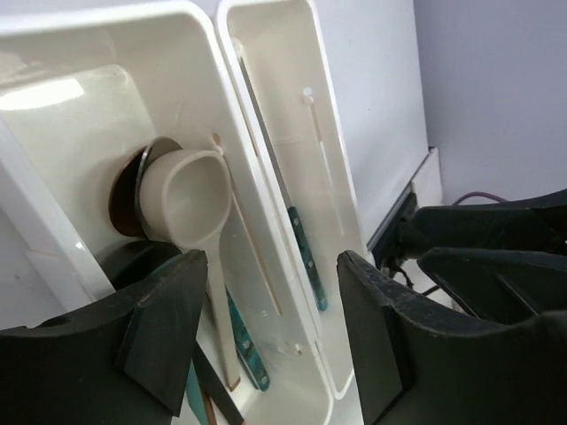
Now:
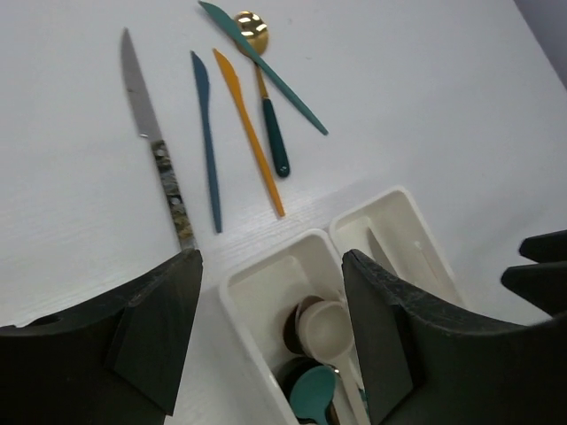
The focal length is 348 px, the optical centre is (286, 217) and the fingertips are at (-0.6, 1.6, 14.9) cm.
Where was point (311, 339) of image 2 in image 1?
[168, 210]
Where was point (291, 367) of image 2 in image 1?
[126, 260]
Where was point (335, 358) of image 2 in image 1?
[202, 239]
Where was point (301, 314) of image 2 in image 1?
[146, 170]
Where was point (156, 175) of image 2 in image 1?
out of view
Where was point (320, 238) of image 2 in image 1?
[199, 27]
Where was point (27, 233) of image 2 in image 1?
out of view
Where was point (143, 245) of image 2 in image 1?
out of view
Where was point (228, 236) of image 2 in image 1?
out of view
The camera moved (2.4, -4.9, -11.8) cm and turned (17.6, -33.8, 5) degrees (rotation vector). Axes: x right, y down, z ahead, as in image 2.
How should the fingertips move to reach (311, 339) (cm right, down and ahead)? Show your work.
In image 1: (168, 210)
Lens distortion: small
With the camera's turn undone = (168, 210) rotated by (-17.6, 33.8, -5) degrees = (386, 323)
Shift in x = 386 - 311 = 75 px
Pixels from centre = 386 - 286 = 100 px
Depth = (focal length * move right - pixels from centre * move ahead) / shift = (348 * 2.4 - 100 * (-11.8)) / 75 = (835.2 - (-1180)) / 75 = 2015.2 / 75 = 26.9 cm
Right of the camera = (x - centre x) * depth / focal length = (311 - 286) * 26.9 / 348 = 1.9 cm
Down from the camera = (y - centre y) * depth / focal length = (339 - 217) * 26.9 / 348 = 9.4 cm
From the fingertips = (right, down, depth) - fingertips = (1.9, 9.4, 26.9) - (-0.6, 1.6, 14.9) = (2.5, 7.8, 12.0) cm
Would the fingertips close on that exact spot? no
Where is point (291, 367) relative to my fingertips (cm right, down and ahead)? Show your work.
In image 1: (126, 260)
Lens distortion: small
With the camera's turn undone = (126, 260) rotated by (-17.6, 33.8, -5) degrees = (348, 376)
Shift in x = 348 - 291 = 57 px
Pixels from centre = 348 - 286 = 62 px
Depth = (focal length * move right - pixels from centre * move ahead) / shift = (348 * 2.4 - 62 * (-11.8)) / 57 = (835.2 - (-731.6)) / 57 = 1566.8 / 57 = 27.5 cm
Right of the camera = (x - centre x) * depth / focal length = (291 - 286) * 27.5 / 348 = 0.4 cm
Down from the camera = (y - centre y) * depth / focal length = (367 - 217) * 27.5 / 348 = 11.9 cm
From the fingertips = (right, down, depth) - fingertips = (0.4, 11.9, 27.5) - (-0.6, 1.6, 14.9) = (1.0, 10.3, 12.6) cm
Would the fingertips close on that exact spot? no
